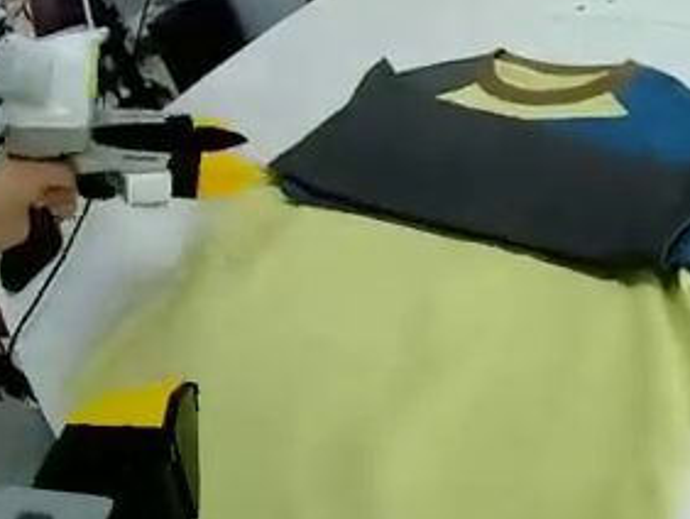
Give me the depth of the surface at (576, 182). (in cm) 27.8
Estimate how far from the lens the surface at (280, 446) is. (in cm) 25.0
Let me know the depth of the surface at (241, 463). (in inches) 9.9
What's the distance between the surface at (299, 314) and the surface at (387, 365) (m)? 0.071
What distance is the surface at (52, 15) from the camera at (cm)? 67.1
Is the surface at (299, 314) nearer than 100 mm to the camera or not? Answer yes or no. No
